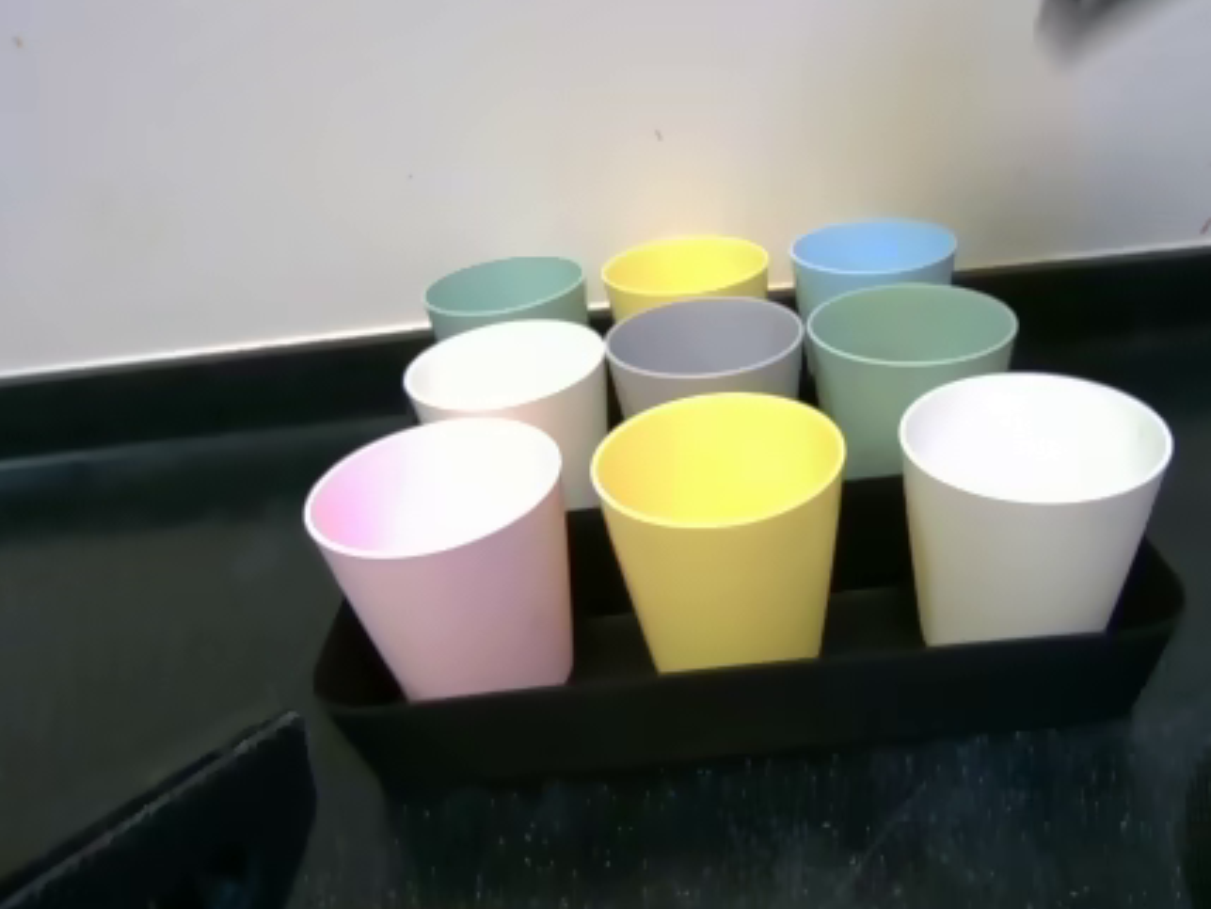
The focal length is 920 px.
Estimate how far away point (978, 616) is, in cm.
27.0
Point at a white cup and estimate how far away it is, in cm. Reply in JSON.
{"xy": [1040, 450], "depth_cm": 29.0}
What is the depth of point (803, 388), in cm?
37.3
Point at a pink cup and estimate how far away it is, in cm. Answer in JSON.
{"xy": [438, 509], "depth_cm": 29.9}
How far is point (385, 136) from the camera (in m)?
0.44
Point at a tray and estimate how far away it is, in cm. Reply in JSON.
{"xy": [882, 690], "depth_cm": 26.7}
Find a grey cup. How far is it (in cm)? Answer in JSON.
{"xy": [712, 342], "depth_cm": 37.6}
